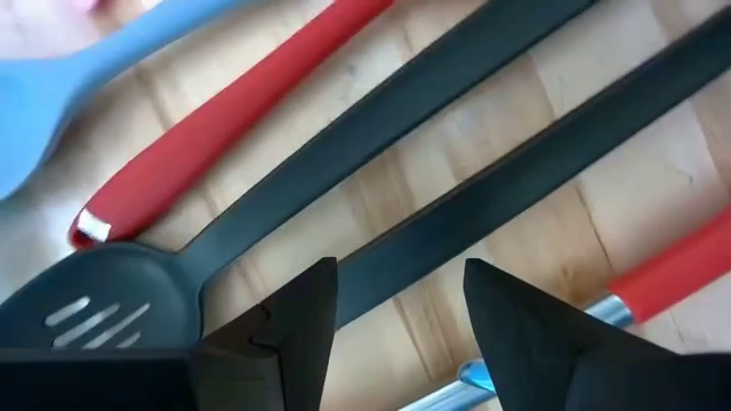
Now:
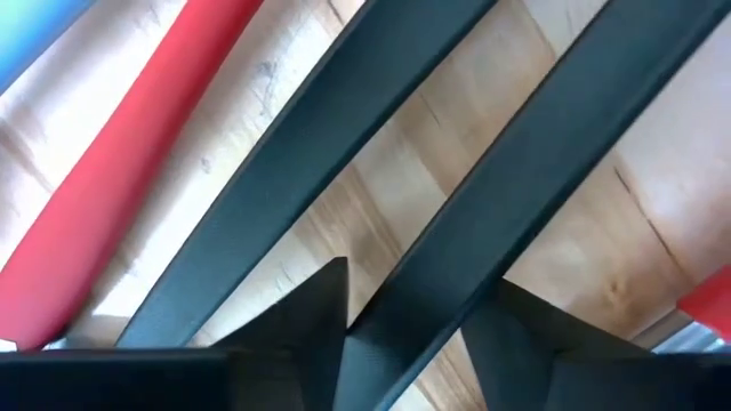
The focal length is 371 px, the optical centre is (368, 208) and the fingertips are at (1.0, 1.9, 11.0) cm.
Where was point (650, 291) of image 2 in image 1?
[589, 280]
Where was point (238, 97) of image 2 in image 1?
[327, 84]
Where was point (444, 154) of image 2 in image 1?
[461, 154]
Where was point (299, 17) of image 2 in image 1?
[384, 41]
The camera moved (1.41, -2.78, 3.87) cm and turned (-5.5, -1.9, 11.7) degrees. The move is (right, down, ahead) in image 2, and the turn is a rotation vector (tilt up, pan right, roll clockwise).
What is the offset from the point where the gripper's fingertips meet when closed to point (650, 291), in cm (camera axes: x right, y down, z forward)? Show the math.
Same point in image 1: (589, 280)
Lens distortion: small
With the camera's turn undone = (589, 280) rotated by (5.5, 1.9, -11.7) degrees = (611, 197)
Parallax in y = 197 - 291 = -94 px
Pixels from centre = 197 - 208 = -11 px
Depth = (focal length * move down - pixels from centre * move ahead) / parallax = (371 * (-2.78) - (-11) * 3.87) / (-94) = (-1031.38 - (-42.57)) / (-94) = -988.81 / (-94) = 10.5 cm
Right of the camera = (x - centre x) * depth / focal length = (650 - 368) * 10.5 / 371 = 8.0 cm
Down from the camera = (y - centre y) * depth / focal length = (291 - 208) * 10.5 / 371 = 2.3 cm
Offset = (right, down, depth) - fingertips = (8.0, 2.3, 10.5) - (1.0, 1.9, 11.0) = (7.0, 0.4, -0.5) cm
Between the fingers? no
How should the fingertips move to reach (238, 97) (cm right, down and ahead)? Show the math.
Same point in image 1: (327, 84)
Lens distortion: small
With the camera's turn undone = (327, 84) rotated by (5.5, 1.9, -11.7) degrees = (309, 54)
Parallax in x = 309 - 238 = 71 px
Pixels from centre = 309 - 368 = -59 px
Depth = (focal length * move right - pixels from centre * move ahead) / parallax = (371 * 1.41 - (-59) * 3.87) / 71 = (523.11 - (-228.33)) / 71 = 751.44 / 71 = 10.6 cm
Right of the camera = (x - centre x) * depth / focal length = (238 - 368) * 10.6 / 371 = -3.7 cm
Down from the camera = (y - centre y) * depth / focal length = (97 - 208) * 10.6 / 371 = -3.2 cm
Offset = (right, down, depth) - fingertips = (-3.7, -3.2, 10.6) - (1.0, 1.9, 11.0) = (-4.7, -5.1, -0.4) cm
Between the fingers? no
